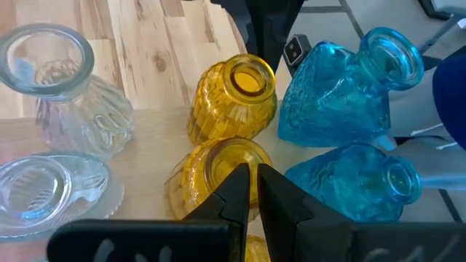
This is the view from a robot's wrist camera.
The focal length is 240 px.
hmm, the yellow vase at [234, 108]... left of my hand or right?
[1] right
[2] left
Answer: [2]
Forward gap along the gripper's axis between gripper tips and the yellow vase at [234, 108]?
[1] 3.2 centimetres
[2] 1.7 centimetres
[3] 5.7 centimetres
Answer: [3]
